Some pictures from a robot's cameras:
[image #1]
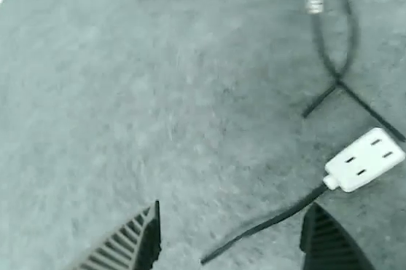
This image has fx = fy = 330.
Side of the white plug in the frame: right.
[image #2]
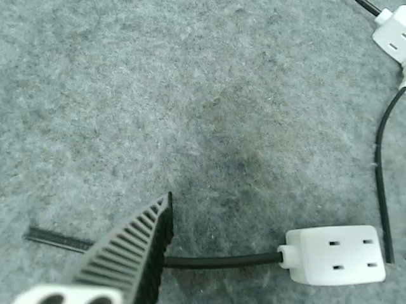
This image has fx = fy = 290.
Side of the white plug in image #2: right.
